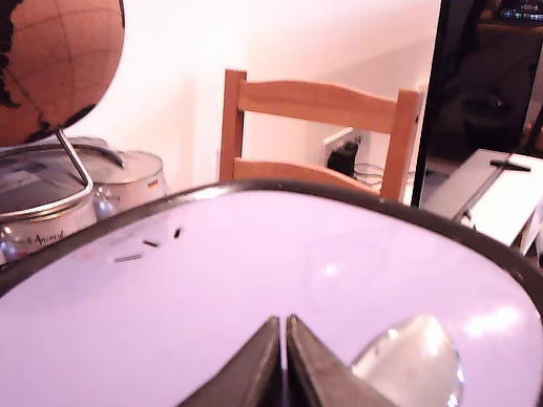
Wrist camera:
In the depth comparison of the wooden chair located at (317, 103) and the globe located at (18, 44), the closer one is the globe.
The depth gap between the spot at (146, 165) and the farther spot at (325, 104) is 19.0 cm.
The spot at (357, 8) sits 127.5 cm from the camera.
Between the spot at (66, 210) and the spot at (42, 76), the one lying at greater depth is the spot at (66, 210).
